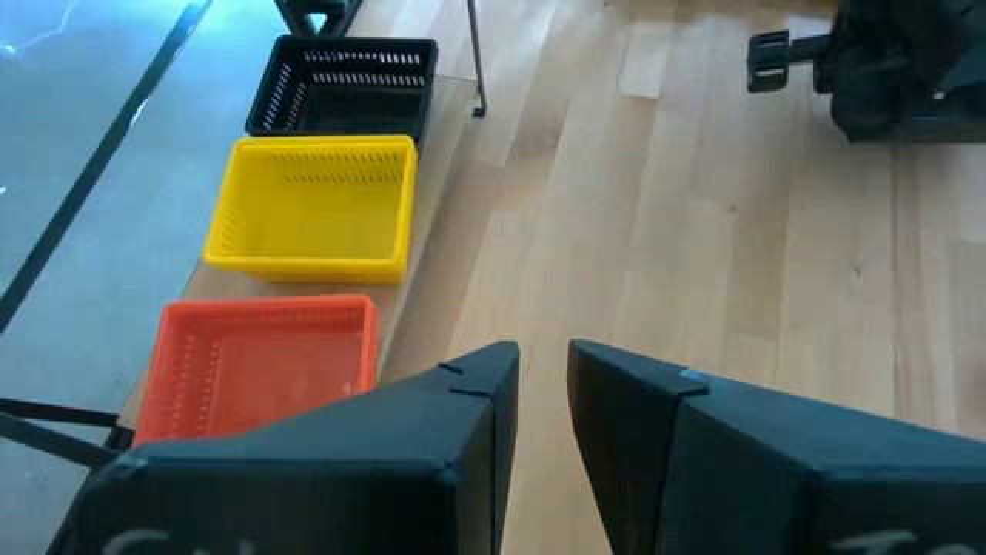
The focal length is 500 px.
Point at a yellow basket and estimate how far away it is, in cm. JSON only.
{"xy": [316, 198], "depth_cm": 45.3}
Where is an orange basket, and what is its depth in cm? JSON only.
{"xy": [258, 359], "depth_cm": 39.7}
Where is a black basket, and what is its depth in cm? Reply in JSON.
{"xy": [344, 85], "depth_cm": 51.1}
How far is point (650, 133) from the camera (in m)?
0.530
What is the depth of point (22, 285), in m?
1.451
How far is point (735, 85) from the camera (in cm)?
54.6
